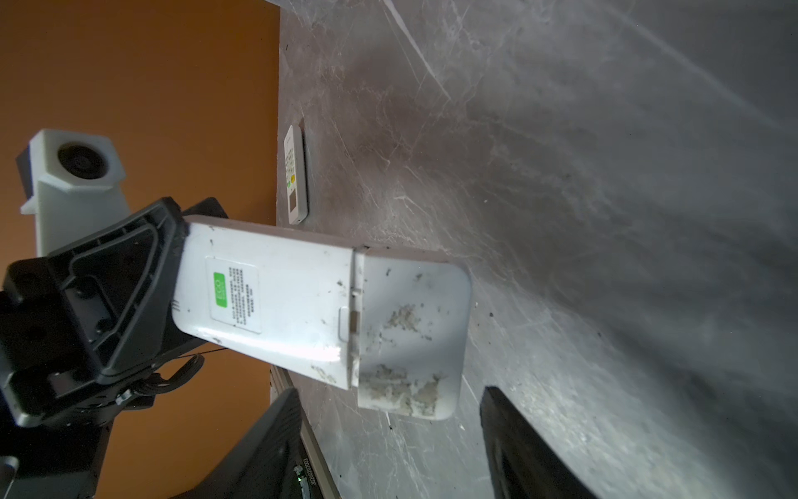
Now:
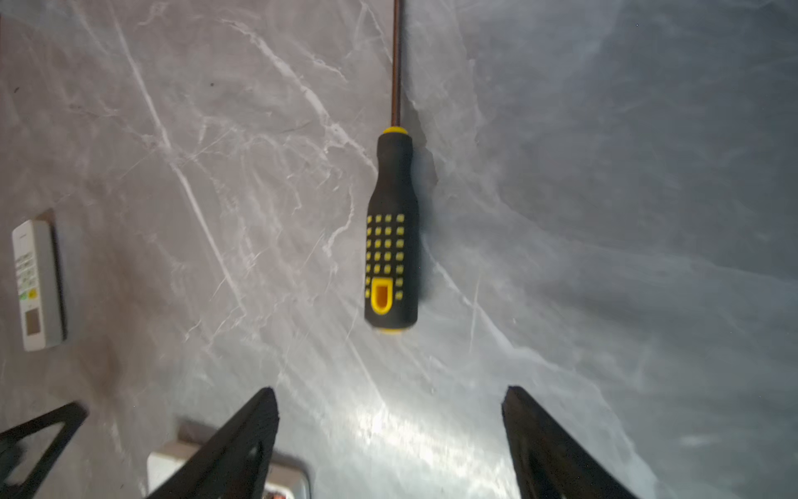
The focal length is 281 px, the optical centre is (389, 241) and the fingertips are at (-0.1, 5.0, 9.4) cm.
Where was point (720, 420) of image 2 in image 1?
out of view
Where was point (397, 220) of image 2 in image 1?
out of view
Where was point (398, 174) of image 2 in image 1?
out of view
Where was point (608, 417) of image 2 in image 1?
out of view
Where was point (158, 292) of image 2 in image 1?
[366, 134]
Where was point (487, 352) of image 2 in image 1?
out of view
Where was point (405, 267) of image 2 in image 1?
out of view
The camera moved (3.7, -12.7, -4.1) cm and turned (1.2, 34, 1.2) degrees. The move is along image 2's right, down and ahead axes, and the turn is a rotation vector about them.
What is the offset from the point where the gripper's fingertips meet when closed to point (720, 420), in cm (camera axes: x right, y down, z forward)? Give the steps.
In image 1: out of view, so can't triangulate
Estimated depth ≈ 10.7 cm
Right of the camera ≈ 12.7 cm
Down from the camera ≈ 6.4 cm
From the fingertips = (right, down, depth) − fingertips = (12.7, 6.4, 10.7) − (-0.1, 5.0, 9.4) = (12.8, 1.4, 1.3) cm
If I closed now, would that point be between the fingertips? no
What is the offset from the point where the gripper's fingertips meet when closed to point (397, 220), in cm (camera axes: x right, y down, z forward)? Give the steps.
In image 1: out of view, so can't triangulate
Estimated depth ≈ 13.2 cm
Right of the camera = (x − centre x) × depth ÷ focal length = (397 − 389) × 13.2 ÷ 281 = 0.4 cm
Down from the camera = (y − centre y) × depth ÷ focal length = (220 − 241) × 13.2 ÷ 281 = -1.0 cm
From the fingertips = (right, down, depth) − fingertips = (0.4, -1.0, 13.2) − (-0.1, 5.0, 9.4) = (0.5, -6.0, 3.8) cm
If I closed now, would that point be between the fingertips? no
